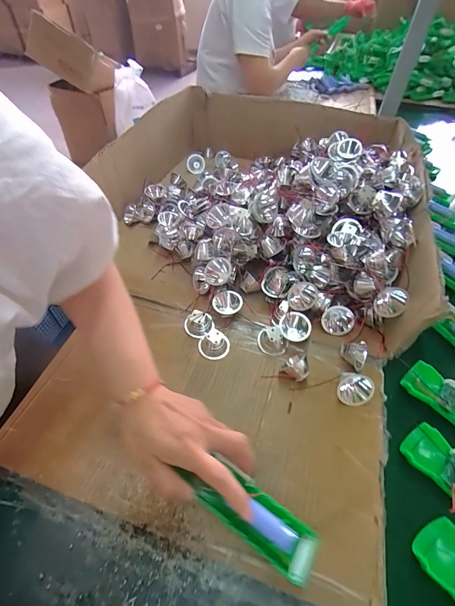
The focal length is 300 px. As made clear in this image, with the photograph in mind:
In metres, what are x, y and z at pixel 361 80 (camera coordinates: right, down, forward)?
(0.451, -0.751, 1.012)

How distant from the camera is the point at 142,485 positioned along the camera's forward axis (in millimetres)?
321

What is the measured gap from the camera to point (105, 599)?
10.60 inches

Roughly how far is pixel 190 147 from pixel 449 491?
82.2 centimetres

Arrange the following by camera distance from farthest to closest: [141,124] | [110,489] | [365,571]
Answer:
[141,124], [110,489], [365,571]

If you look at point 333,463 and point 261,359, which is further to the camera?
point 261,359

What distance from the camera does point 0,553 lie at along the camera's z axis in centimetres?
28.6

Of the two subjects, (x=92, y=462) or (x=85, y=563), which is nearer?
(x=85, y=563)

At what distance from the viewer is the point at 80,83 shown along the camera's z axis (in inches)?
47.59

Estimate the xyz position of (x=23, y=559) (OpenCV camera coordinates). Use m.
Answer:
(-0.193, 0.243, 0.285)

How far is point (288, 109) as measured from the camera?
0.667 m

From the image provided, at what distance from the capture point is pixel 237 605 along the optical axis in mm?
265

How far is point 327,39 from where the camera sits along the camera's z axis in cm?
84.8

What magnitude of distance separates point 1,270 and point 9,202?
0.140 feet

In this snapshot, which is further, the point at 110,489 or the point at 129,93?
the point at 129,93

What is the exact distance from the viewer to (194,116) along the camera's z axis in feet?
2.341

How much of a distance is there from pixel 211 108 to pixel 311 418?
0.686 meters

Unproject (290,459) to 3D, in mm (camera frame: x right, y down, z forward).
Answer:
(71, 175, 336)

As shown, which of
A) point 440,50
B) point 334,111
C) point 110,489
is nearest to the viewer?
point 110,489

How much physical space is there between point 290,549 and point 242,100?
0.788 meters

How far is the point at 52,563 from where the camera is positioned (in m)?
0.284

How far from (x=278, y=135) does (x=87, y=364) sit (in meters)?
0.639

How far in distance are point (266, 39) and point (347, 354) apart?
0.831m
